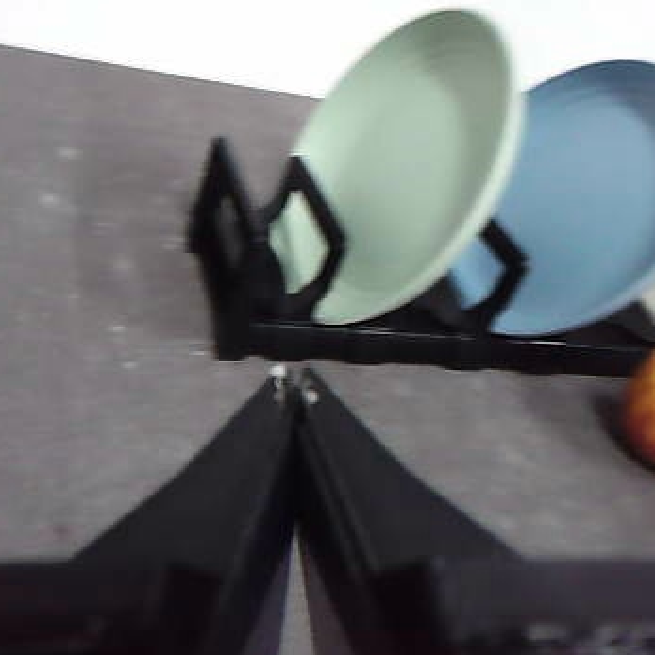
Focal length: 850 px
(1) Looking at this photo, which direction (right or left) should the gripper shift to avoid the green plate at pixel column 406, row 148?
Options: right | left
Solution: left
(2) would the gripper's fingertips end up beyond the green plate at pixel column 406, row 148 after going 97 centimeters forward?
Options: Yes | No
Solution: Yes
